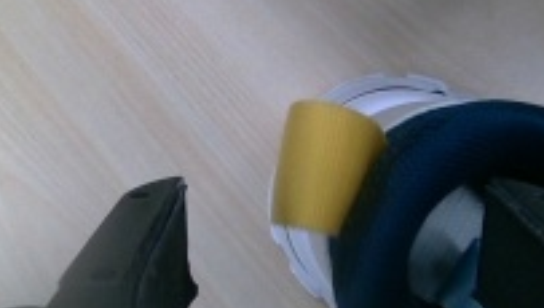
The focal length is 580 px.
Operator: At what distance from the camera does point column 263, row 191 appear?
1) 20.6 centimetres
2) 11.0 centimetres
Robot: 1
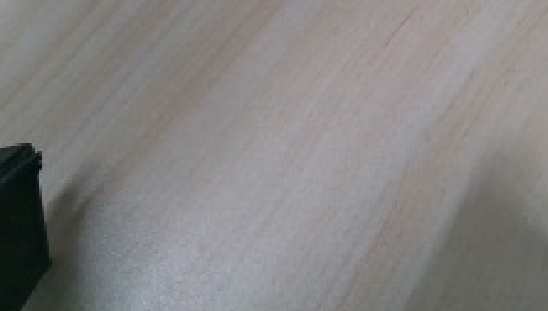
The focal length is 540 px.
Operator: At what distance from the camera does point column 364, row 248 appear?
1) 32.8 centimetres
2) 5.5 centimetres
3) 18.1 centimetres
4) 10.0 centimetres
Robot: 4
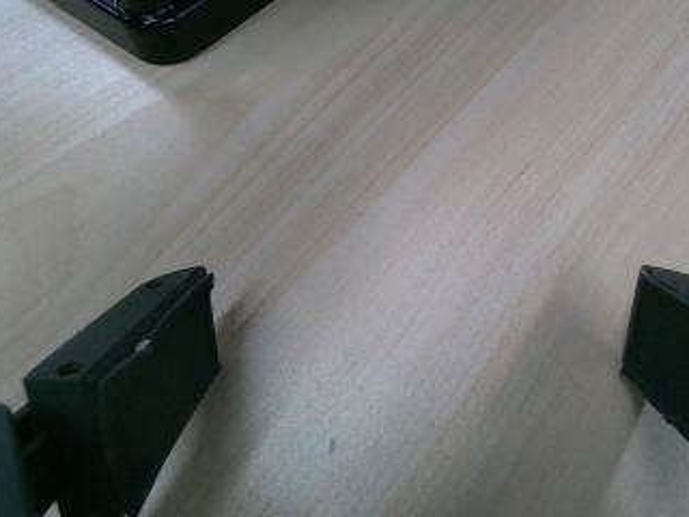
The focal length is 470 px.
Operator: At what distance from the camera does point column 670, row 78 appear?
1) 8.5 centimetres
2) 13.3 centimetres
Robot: 2
